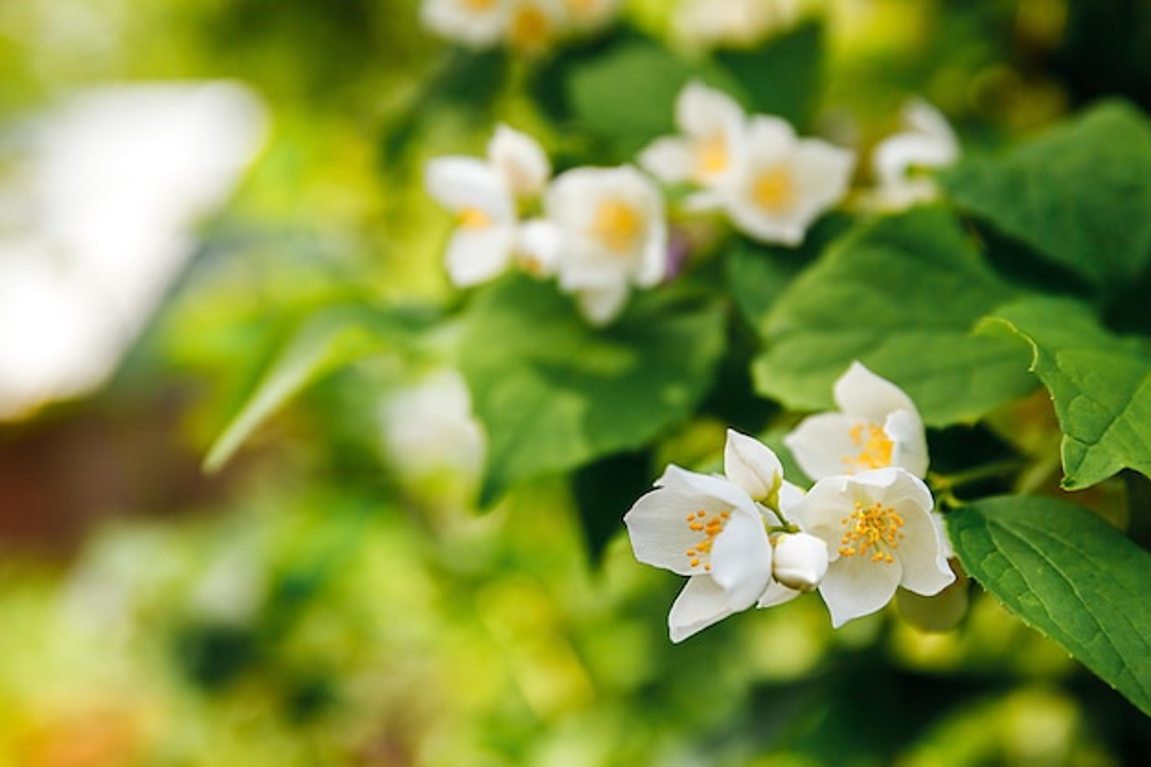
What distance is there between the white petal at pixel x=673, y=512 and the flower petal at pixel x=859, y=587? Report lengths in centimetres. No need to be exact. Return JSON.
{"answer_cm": 4}
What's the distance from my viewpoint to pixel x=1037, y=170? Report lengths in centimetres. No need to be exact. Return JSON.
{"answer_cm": 36}
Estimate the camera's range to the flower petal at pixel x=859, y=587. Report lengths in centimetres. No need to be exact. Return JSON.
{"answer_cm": 30}
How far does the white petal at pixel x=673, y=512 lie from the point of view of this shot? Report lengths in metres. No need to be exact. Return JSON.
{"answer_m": 0.30}
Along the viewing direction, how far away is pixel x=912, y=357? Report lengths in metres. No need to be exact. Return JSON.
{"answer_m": 0.33}
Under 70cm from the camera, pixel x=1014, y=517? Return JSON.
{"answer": true}
